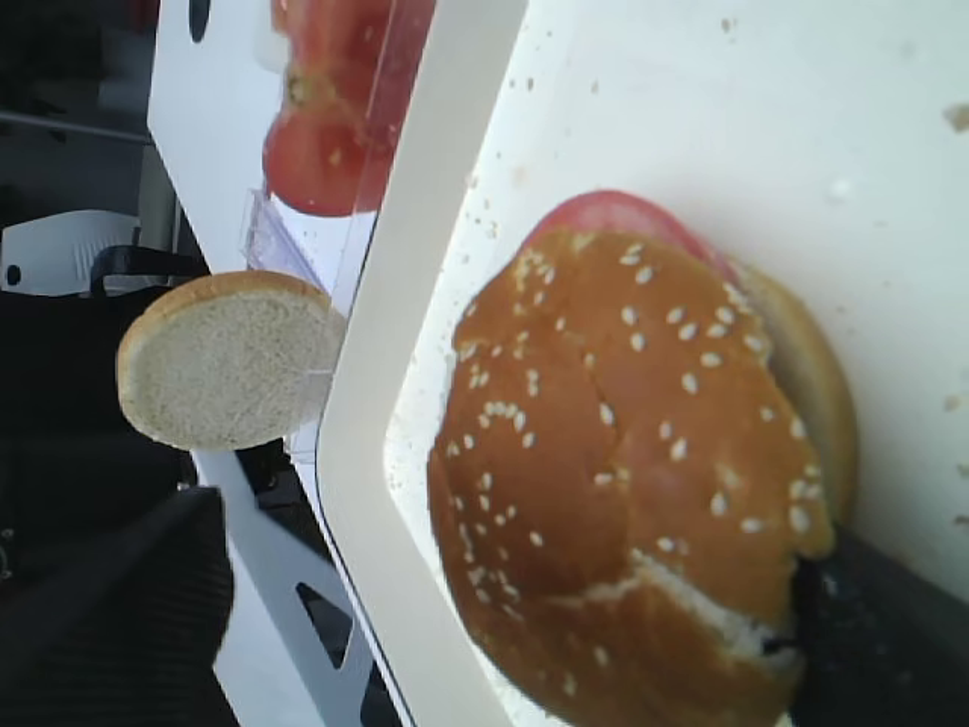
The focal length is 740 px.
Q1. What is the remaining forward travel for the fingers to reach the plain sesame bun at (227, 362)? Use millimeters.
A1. about 158 mm

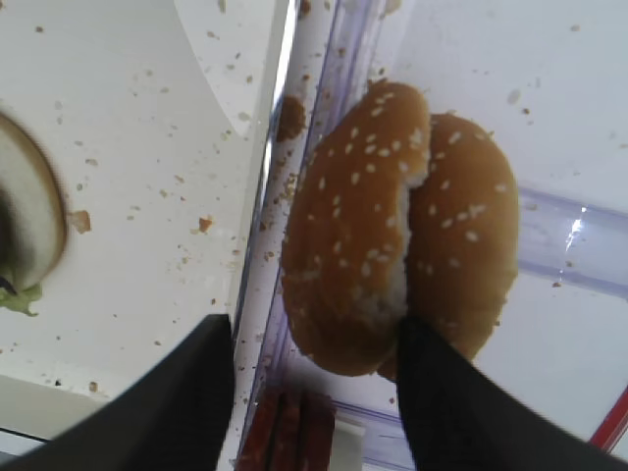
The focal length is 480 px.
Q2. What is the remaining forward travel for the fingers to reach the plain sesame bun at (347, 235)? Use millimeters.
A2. about 5 mm

